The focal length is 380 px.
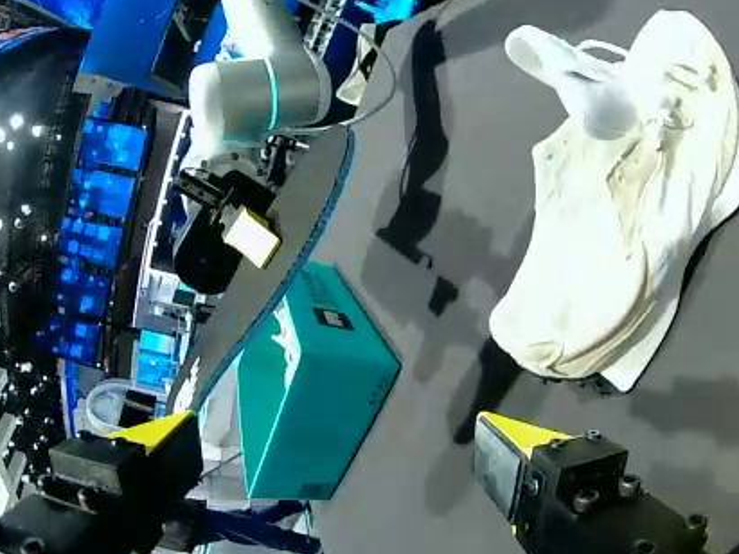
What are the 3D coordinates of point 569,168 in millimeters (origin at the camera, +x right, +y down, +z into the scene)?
(118, -64, 196)

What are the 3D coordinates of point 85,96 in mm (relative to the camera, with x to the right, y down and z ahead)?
(-4368, -2849, 4182)

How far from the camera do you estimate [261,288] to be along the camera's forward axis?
211 millimetres

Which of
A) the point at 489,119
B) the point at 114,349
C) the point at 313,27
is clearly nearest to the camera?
the point at 489,119

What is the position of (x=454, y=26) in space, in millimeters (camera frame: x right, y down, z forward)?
(153, -443, 556)

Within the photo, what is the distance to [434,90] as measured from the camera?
57.9cm

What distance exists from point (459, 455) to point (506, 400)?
3.27 inches

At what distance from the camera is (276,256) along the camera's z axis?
0.712 feet

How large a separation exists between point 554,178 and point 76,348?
24.398ft

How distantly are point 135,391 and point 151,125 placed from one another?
167.11 inches

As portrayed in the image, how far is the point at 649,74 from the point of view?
0.517 feet

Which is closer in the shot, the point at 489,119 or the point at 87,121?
the point at 489,119

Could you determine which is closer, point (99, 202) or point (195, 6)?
point (195, 6)

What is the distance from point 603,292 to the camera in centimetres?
17.9

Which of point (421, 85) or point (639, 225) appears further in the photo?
point (421, 85)

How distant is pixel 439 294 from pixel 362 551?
1.253 feet

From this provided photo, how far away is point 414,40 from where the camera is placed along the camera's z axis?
27.63 inches

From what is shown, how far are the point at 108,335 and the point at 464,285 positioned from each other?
22.647 feet

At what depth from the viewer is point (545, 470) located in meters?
0.068

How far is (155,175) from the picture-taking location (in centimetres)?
516.4

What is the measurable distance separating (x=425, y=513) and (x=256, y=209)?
14.32 inches

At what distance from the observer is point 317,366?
0.446 meters

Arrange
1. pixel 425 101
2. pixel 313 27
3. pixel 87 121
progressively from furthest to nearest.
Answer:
pixel 87 121, pixel 313 27, pixel 425 101
